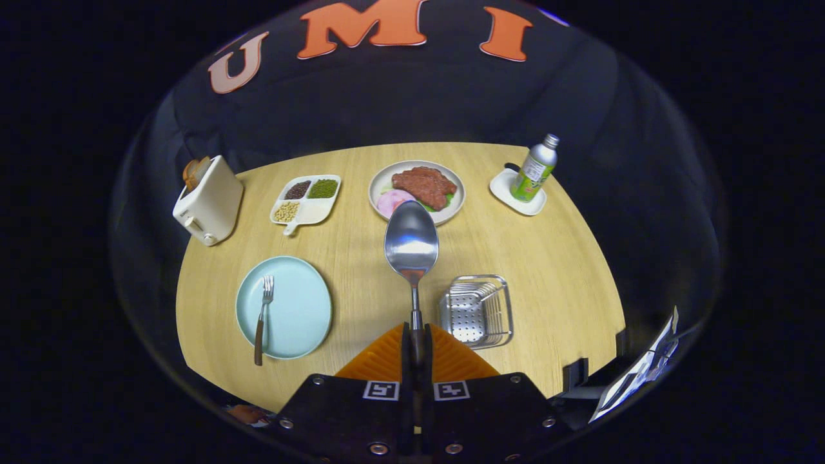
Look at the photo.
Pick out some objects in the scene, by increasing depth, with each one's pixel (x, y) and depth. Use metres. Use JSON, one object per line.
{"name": "light blue plate", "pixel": [297, 320], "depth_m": 0.292}
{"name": "metal wire basket", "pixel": [475, 310], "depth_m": 0.313}
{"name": "fork with brown handle", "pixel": [268, 281], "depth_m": 0.323}
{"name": "green aluminum bottle", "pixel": [541, 160], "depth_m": 0.340}
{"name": "white divided dish", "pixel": [310, 211], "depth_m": 0.419}
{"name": "white round plate", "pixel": [381, 182], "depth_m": 0.470}
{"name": "white divided dish", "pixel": [499, 186], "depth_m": 0.478}

